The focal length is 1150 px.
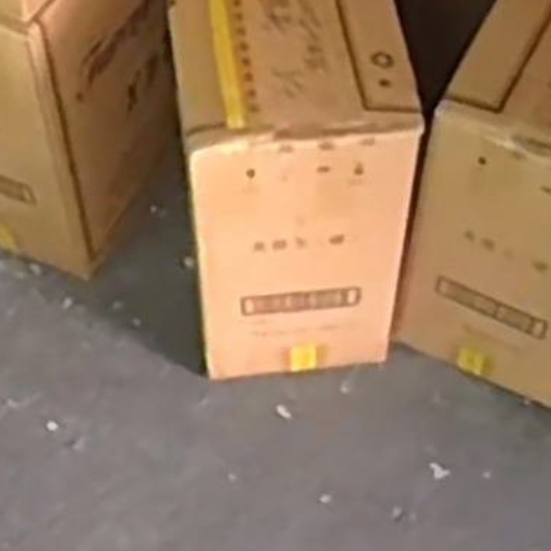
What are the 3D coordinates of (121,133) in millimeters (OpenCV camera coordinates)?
(-220, -205, 1675)

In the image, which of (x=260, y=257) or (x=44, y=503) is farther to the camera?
(x=44, y=503)

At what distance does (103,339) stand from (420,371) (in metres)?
0.47

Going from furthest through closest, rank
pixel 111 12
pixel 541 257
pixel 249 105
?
pixel 111 12, pixel 541 257, pixel 249 105

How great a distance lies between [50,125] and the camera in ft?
5.05

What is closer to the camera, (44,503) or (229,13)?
(229,13)

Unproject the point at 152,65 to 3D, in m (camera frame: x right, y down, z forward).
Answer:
(-0.173, -0.298, 1.651)

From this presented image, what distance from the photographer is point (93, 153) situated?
1638mm

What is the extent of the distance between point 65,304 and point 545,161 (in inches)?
31.95

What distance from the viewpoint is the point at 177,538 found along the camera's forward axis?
4.990 feet

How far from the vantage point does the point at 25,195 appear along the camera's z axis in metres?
1.63

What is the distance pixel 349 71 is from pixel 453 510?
636 millimetres

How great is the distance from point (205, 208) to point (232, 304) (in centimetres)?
20.5

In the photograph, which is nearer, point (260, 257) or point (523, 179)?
point (523, 179)

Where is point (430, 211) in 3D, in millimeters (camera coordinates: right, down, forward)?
(190, -78, 1395)

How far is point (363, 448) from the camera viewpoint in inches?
64.63

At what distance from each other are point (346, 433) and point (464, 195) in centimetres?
45.3

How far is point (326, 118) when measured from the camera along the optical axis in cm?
125.9

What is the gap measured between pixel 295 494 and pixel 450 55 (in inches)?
26.59

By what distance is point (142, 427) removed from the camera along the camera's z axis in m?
1.68

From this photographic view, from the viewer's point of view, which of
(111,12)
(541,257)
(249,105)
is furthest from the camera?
(111,12)

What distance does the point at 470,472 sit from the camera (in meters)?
1.60

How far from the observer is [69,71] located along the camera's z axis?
4.927 ft
